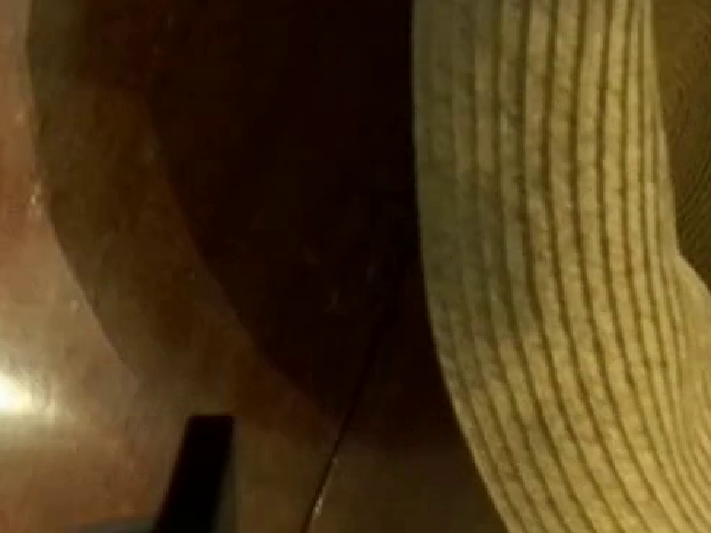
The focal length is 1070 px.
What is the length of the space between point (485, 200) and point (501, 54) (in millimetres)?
26

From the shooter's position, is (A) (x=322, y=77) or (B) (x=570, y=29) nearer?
(B) (x=570, y=29)

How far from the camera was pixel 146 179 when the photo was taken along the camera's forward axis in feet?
0.919

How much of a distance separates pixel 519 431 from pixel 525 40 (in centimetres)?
7.6

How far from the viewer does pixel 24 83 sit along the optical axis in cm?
26.0

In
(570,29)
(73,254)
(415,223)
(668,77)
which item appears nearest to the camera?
(570,29)

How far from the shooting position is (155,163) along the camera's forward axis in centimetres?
28.0

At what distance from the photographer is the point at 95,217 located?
0.273m

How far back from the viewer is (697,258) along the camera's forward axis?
393mm

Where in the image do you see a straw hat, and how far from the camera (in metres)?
(547, 246), 0.200 metres

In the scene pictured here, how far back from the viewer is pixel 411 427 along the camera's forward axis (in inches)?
13.39

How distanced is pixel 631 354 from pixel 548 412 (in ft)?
0.065

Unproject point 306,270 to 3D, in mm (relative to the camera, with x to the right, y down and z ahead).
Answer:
(-14, 1, 311)

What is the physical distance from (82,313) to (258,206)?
0.189ft

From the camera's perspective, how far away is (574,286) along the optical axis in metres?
0.202

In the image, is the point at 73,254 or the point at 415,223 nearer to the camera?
the point at 73,254

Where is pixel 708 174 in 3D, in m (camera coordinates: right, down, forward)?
(0.127, -0.033, 0.393)

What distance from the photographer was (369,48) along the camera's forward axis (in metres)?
0.311
